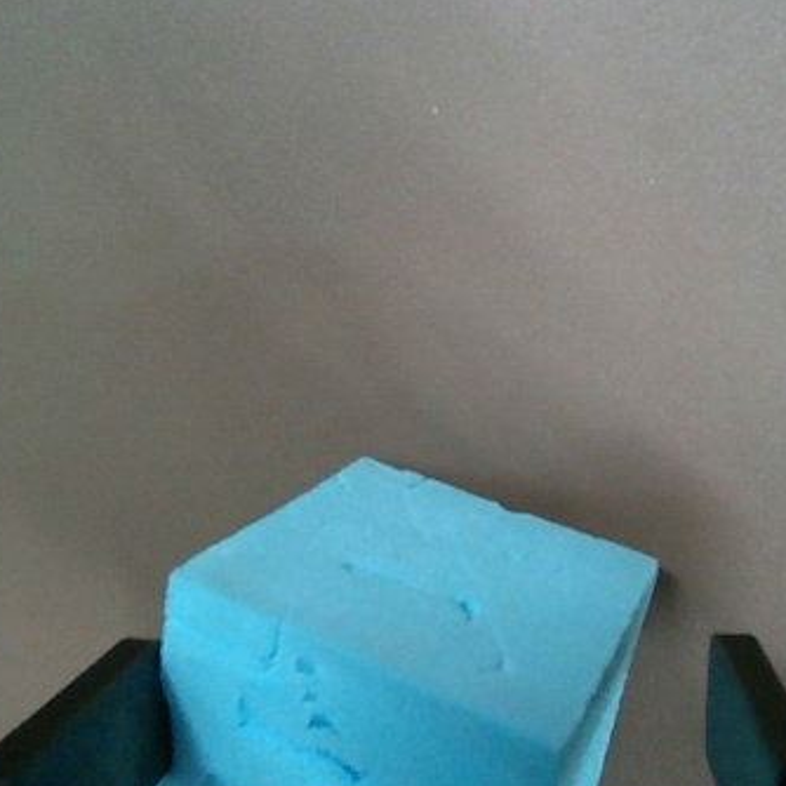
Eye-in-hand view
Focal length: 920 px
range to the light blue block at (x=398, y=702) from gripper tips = 0.043m.
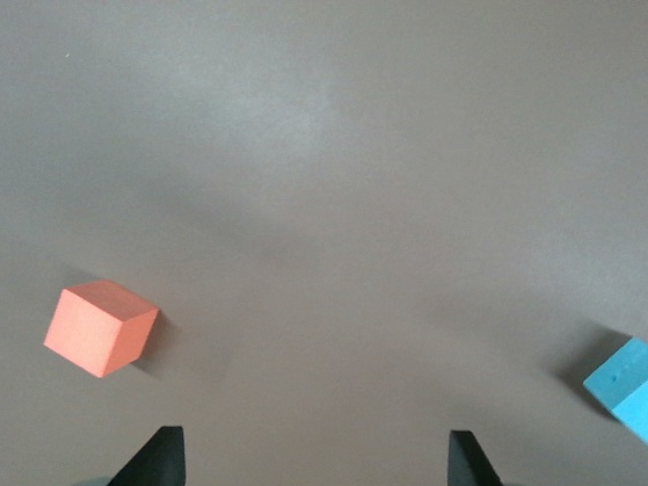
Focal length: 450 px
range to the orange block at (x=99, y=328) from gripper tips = 0.310m.
